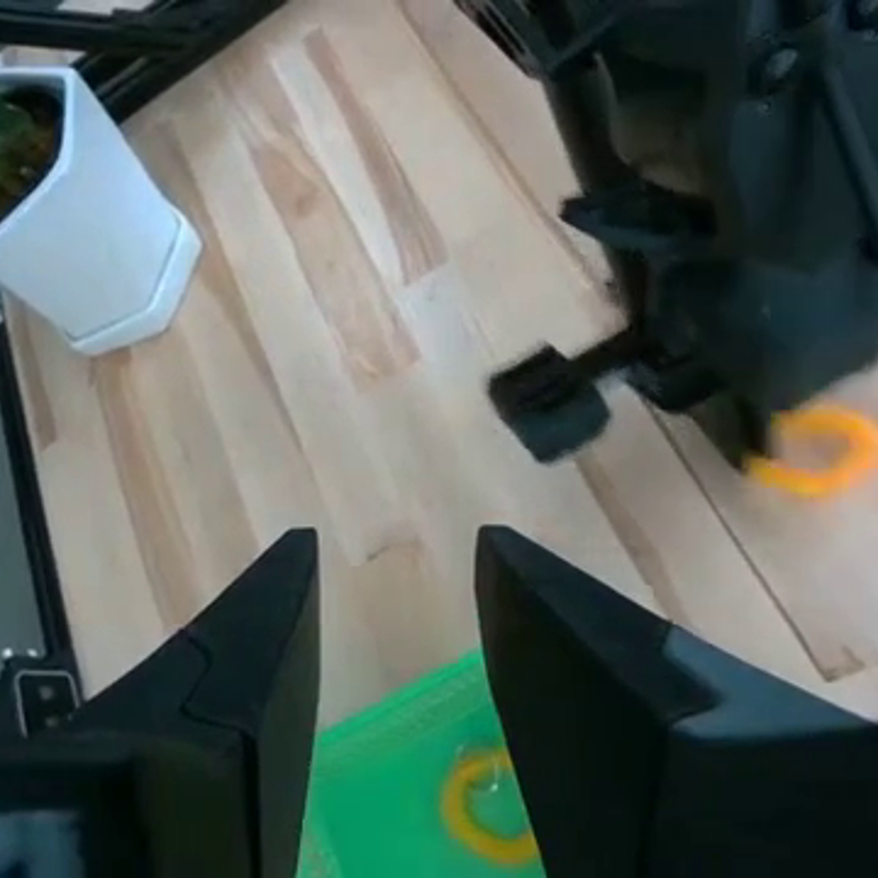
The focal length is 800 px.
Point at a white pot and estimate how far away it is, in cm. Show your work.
Location: (89, 252)
Endpoints: (10, 294), (110, 121)
Span in pixels = √((110 - 10)² + (294 - 121)²) = 200 px
True span ≈ 11.8 cm
Depth = focal length × true span / span in pixels = 800 × 11.8 / 200 = 47.2 cm
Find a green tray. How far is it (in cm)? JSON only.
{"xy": [386, 754], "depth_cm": 39.0}
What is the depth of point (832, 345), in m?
0.255
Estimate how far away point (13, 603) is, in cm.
160.9
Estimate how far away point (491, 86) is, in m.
0.500
